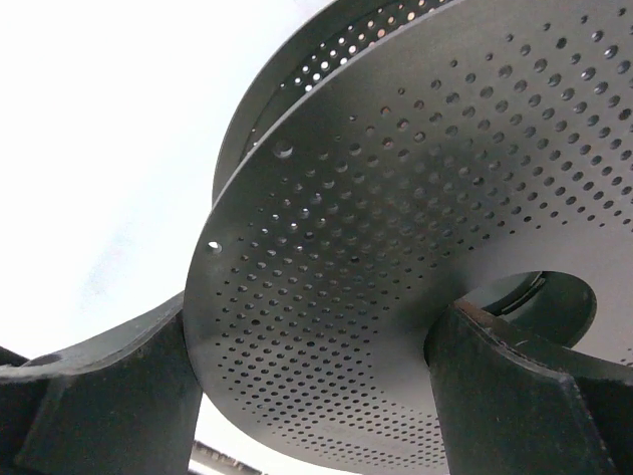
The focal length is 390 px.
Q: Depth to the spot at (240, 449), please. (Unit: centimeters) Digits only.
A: 43.1
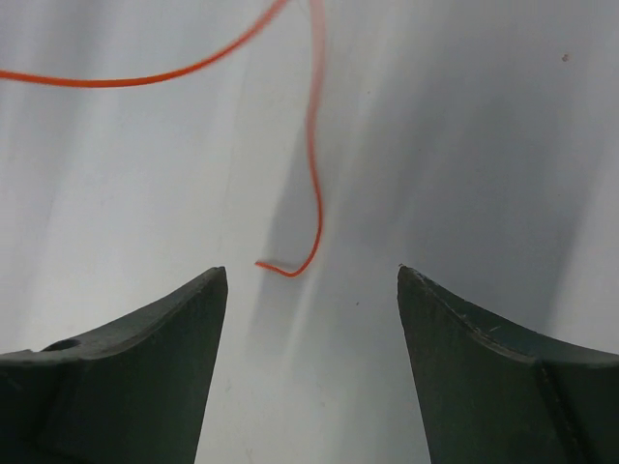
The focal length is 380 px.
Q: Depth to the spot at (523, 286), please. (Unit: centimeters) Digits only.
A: 13.8
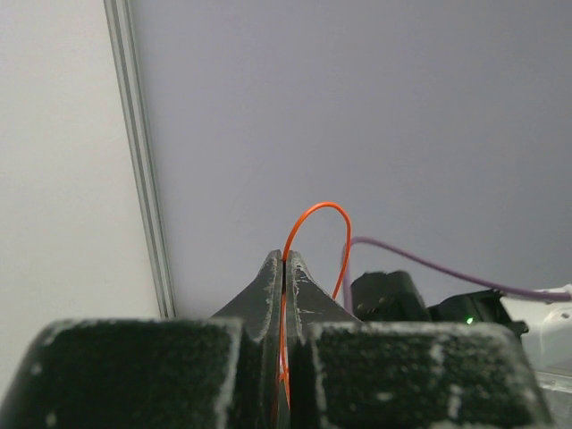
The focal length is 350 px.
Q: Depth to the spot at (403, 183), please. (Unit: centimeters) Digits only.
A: 63.8
